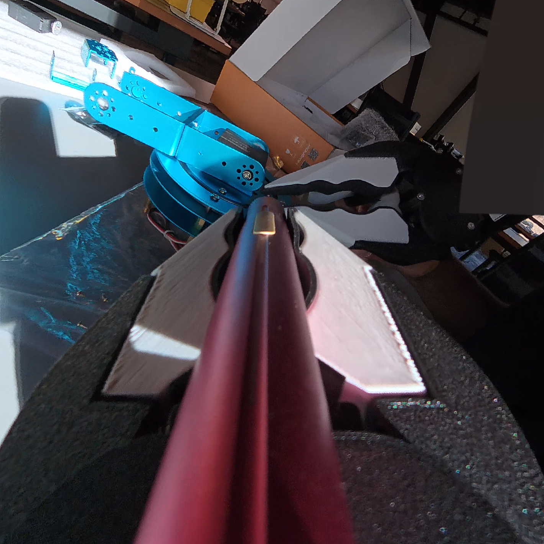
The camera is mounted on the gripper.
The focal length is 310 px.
How much distance separates the camera from the point at x=77, y=57? 0.40 m
Give the depth of the point at x=439, y=313 relative to the camera. 0.32 m
Of the point at x=391, y=5 and the point at x=403, y=281, which is a longer way from the camera? the point at x=391, y=5
If you measured straight from the point at x=391, y=5 to the point at x=439, y=313 with a ruler, what would you get? 0.63 m
Between the point at x=43, y=221 and the point at x=436, y=330, which is at greater depth? the point at x=43, y=221
